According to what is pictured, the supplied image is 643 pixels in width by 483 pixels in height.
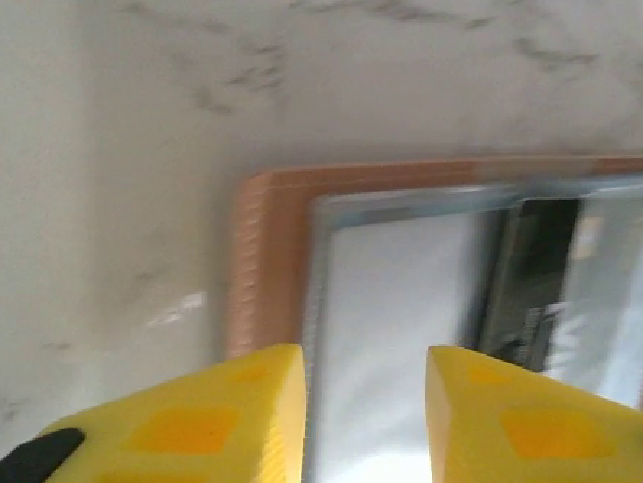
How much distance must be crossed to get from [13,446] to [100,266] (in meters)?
0.04

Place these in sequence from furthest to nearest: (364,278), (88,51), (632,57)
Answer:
(632,57), (364,278), (88,51)

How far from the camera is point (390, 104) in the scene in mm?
115

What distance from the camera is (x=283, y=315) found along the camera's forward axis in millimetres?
113

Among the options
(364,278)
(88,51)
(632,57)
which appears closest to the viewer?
(88,51)

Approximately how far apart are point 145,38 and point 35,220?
3.3 centimetres

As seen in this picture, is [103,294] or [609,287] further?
[609,287]

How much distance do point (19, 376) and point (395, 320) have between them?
71 mm

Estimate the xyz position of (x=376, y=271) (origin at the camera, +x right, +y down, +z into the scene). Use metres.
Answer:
(0.011, 0.006, 0.117)

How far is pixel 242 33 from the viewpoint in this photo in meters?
0.10

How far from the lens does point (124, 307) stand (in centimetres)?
10.4

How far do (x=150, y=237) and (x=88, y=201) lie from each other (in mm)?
12

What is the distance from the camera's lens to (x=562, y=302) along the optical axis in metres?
0.14

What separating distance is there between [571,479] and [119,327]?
78 millimetres

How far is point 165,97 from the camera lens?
0.308 ft

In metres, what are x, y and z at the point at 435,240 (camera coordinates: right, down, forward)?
(0.025, 0.000, 0.121)

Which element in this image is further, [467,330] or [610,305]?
[610,305]

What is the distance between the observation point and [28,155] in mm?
88

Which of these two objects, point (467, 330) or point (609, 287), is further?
point (609, 287)

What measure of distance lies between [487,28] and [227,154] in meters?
0.06

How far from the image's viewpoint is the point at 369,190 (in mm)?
112

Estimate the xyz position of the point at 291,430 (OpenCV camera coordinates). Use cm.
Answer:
(-0.4, 2.7, 8.4)

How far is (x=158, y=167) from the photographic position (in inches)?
3.83
